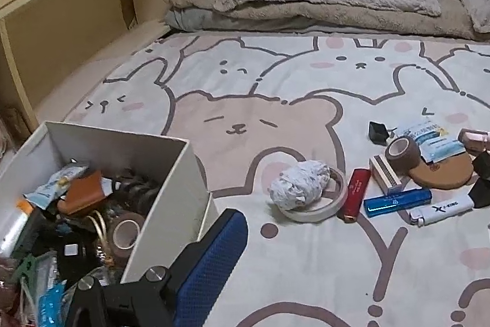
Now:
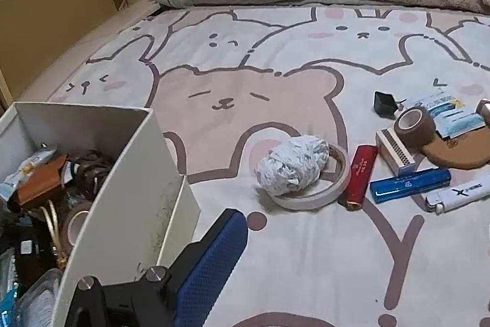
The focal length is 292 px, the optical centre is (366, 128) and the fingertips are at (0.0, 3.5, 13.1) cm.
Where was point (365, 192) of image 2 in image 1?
[359, 208]
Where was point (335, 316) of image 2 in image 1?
[334, 306]
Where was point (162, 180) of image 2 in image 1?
[195, 196]
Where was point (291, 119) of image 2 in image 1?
[296, 144]
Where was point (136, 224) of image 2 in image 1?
[177, 231]
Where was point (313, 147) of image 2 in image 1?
[317, 170]
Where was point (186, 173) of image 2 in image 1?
[209, 190]
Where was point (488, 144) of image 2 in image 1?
[466, 167]
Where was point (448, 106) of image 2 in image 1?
[434, 134]
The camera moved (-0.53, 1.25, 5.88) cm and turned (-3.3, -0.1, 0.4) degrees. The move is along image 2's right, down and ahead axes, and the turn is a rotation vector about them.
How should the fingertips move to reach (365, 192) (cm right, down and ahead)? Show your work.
In image 1: (359, 208)
Lens distortion: small
With the camera's turn undone = (359, 208) rotated by (3.3, 0.1, -0.4) degrees = (360, 190)
Parallax in x = 360 - 365 = -5 px, too small to triangulate
Estimated depth ~ 27.5 cm
Right of the camera ~ -0.1 cm
Down from the camera ~ 6.2 cm
From the fingertips = (right, down, depth) - fingertips = (-0.1, 6.2, 27.5) - (0.0, 3.5, 13.1) = (-0.1, 2.7, 14.4) cm
Between the fingers? no
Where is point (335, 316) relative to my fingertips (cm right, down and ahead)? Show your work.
In image 1: (334, 306)
Lens distortion: noticeable, but triangulation still works here
With the camera's turn undone = (334, 306) rotated by (3.3, 0.1, -0.4) degrees = (337, 284)
Parallax in y = 284 - 316 = -32 px
Pixels from centre = 284 - 128 = 156 px
Depth = (focal length * move down - pixels from centre * move ahead) / parallax = (292 * 1.25 - 156 * 5.88) / (-32) = (365 - 917.28) / (-32) = -552.28 / (-32) = 17.3 cm
Right of the camera ~ -2.2 cm
Down from the camera ~ 13.2 cm
From the fingertips = (right, down, depth) - fingertips = (-2.2, 13.2, 17.3) - (0.0, 3.5, 13.1) = (-2.2, 9.7, 4.2) cm
Between the fingers? no
